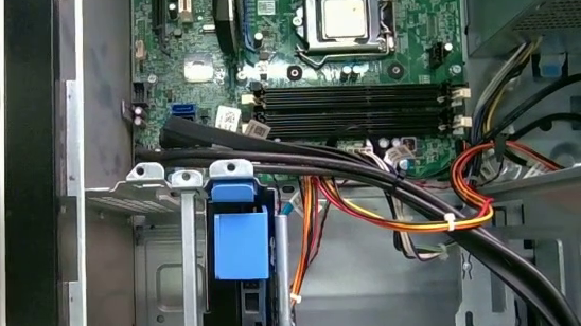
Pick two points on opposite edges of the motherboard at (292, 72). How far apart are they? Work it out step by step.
Physical size ≈ 24.2 cm
Edges: (133, 72), (462, 72)
Size in pixels = 462 − 133 = 329 px
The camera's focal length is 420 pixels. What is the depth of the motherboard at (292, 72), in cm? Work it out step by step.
Distance from the camera = focal length × physical size ÷ size in pixels = 420 × 24.2 ÷ 329 = 30.9 cm
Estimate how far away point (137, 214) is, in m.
0.310
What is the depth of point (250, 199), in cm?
16.4
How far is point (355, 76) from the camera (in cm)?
30.7
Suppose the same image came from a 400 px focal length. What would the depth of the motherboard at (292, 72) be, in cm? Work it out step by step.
Distance from the camera = focal length × physical size ÷ size in pixels = 400 × 24.2 ÷ 329 = 29.4 cm
